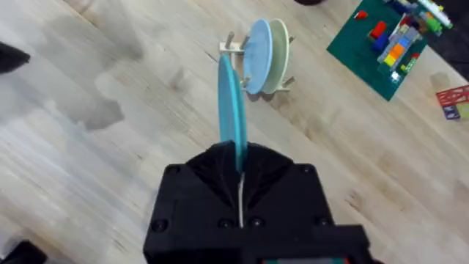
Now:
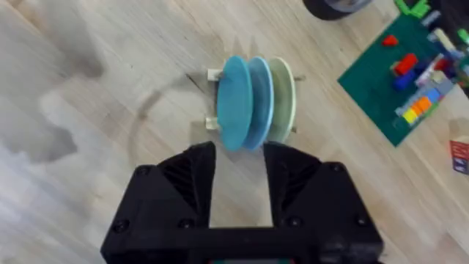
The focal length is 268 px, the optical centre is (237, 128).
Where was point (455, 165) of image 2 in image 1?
[446, 114]
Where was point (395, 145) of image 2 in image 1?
[388, 100]
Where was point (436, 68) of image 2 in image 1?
[401, 24]
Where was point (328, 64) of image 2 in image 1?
[317, 38]
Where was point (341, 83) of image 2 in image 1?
[330, 51]
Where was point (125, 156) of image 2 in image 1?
[163, 121]
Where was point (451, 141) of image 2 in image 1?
[436, 94]
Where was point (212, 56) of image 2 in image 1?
[225, 37]
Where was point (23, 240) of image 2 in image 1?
[77, 201]
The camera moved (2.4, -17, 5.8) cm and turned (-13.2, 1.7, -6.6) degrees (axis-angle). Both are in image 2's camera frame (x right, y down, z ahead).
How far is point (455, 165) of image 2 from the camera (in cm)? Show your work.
Match in image 1: (446, 114)
Lens distortion: small
Without the rotation = (446, 114) rotated by (13.2, -1.7, 6.6) degrees = (443, 76)
Shift in y = 76 - 165 = -89 px
Pixels from centre = 76 - 128 = -52 px
Depth = (focal length × move down - pixels from centre × move ahead) / shift = (268 × (-17) - (-52) × 5.8) / (-89) = (-4556 - (-301.6)) / (-89) = -4254.4 / (-89) = 47.8 cm
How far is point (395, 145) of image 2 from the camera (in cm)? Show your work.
Match in image 1: (388, 100)
Lens distortion: small
Without the rotation = (388, 100) rotated by (13.2, -1.7, 6.6) degrees = (390, 54)
Shift in y = 54 - 145 = -91 px
Pixels from centre = 54 - 128 = -74 px
Depth = (focal length × move down - pixels from centre × move ahead) / shift = (268 × (-17) - (-74) × 5.8) / (-91) = (-4556 - (-429.2)) / (-91) = -4126.8 / (-91) = 45.3 cm
